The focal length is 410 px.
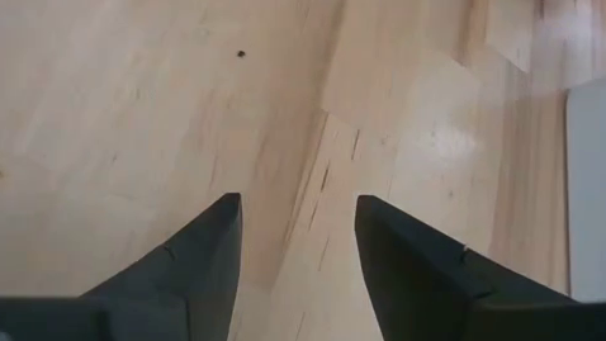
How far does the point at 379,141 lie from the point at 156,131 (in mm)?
95

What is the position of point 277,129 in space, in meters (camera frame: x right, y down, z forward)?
(-0.010, -0.015, 0.152)

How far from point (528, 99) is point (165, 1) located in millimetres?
213

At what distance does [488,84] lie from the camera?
9.12 inches

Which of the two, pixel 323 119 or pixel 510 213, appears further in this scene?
pixel 510 213

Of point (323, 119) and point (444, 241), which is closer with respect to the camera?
point (444, 241)

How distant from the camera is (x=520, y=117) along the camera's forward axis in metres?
0.243

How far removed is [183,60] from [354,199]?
84 millimetres

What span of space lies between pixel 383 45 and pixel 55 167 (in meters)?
0.146

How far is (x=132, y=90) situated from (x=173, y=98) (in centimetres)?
1.3

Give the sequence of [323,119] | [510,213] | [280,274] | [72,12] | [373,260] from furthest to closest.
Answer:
[510,213] → [323,119] → [280,274] → [72,12] → [373,260]

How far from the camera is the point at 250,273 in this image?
0.449 feet

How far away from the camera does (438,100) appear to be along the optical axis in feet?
0.673

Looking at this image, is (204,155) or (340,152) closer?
(204,155)

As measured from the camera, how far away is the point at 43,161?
0.107 meters

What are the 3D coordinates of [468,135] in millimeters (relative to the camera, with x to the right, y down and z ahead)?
(83, -18, 213)

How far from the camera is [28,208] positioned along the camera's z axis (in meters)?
0.104

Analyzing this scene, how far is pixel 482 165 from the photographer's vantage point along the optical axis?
0.707ft

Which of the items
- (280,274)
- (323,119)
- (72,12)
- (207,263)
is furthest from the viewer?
(323,119)

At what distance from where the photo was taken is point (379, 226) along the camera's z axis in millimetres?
90

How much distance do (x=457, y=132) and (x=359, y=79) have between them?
0.208 ft

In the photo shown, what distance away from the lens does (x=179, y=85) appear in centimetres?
13.3

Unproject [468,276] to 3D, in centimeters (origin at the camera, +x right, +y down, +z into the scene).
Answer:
(2.6, 1.7, 6.7)
